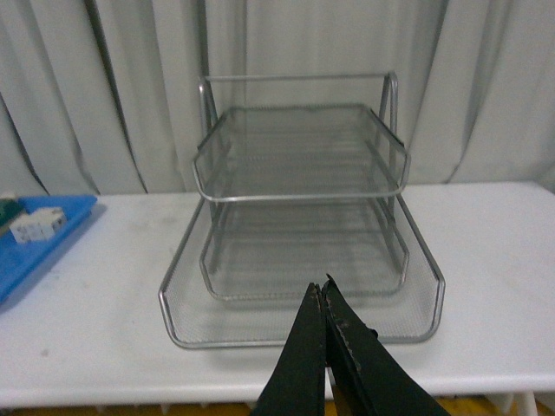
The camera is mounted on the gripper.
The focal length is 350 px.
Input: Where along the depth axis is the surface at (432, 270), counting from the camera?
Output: I'd estimate 30.8 cm.
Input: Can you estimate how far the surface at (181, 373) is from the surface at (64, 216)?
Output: About 42.6 cm apart.
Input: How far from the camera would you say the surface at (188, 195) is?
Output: Approximately 75.6 cm.
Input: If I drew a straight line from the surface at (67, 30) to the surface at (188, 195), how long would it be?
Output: Approximately 36.0 cm.
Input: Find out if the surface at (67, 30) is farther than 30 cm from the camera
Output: yes
